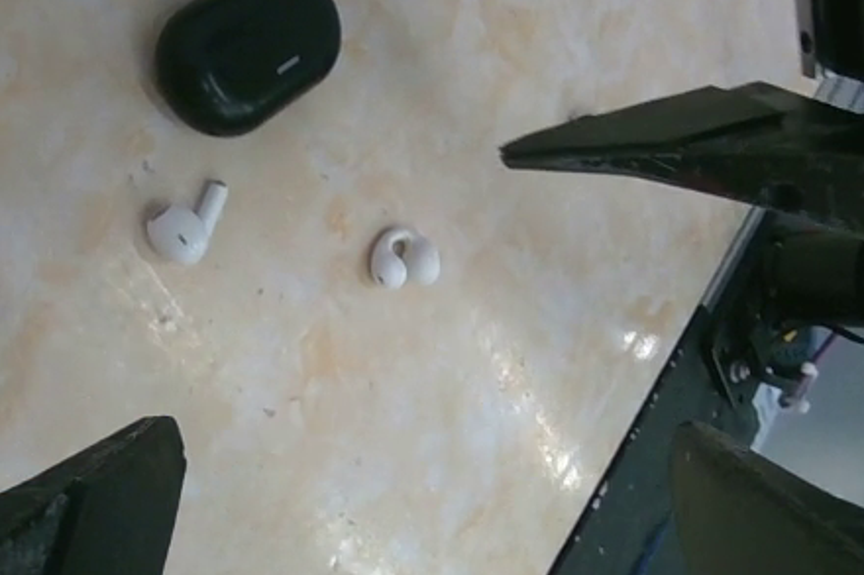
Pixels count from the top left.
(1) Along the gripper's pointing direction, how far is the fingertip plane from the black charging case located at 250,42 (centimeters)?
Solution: 14.1 cm
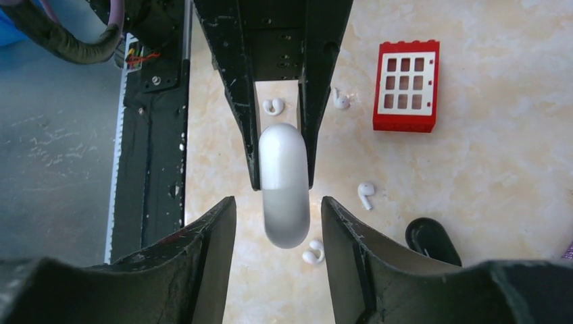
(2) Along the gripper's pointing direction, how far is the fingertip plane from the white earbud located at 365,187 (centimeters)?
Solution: 11.1 cm
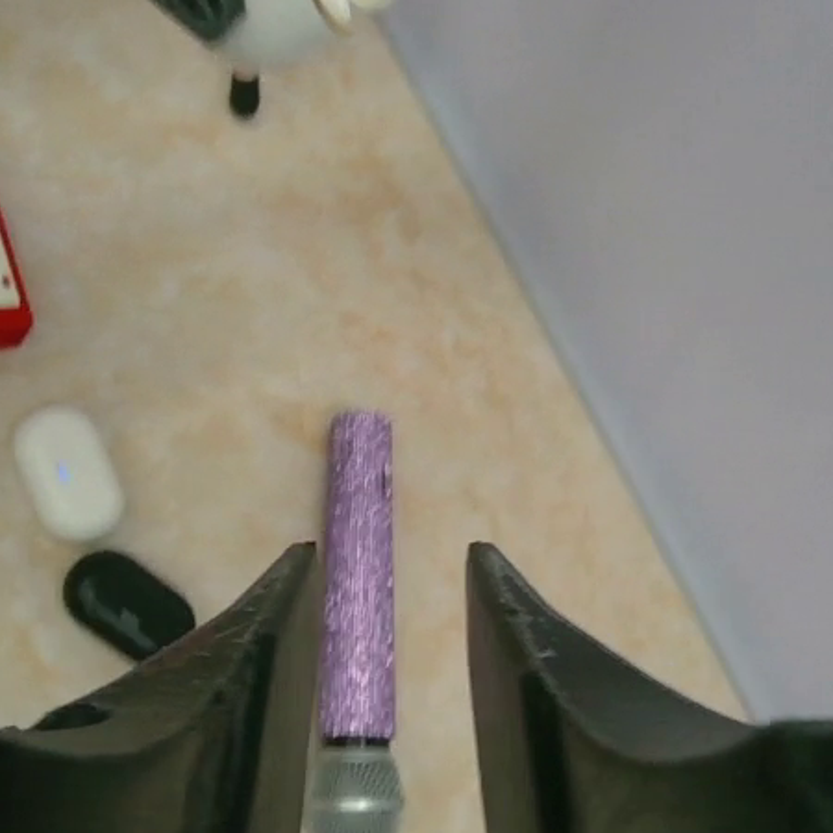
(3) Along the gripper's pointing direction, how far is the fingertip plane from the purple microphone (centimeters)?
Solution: 4.2 cm
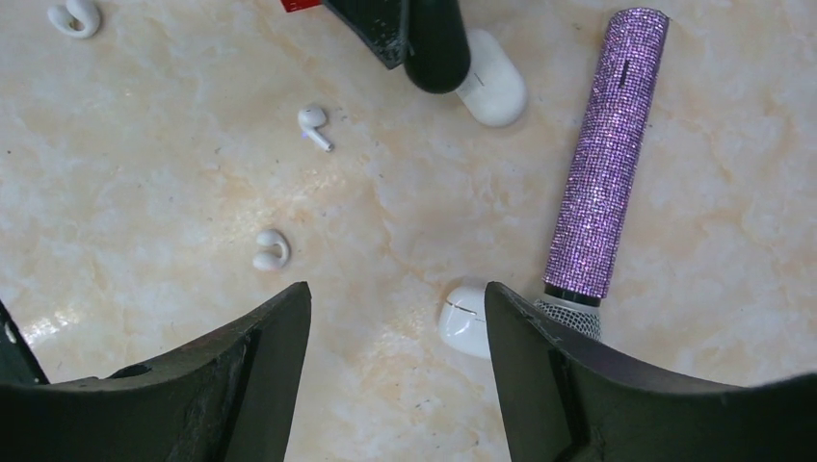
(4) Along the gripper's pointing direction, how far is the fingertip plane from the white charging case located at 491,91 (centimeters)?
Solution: 15.9 cm
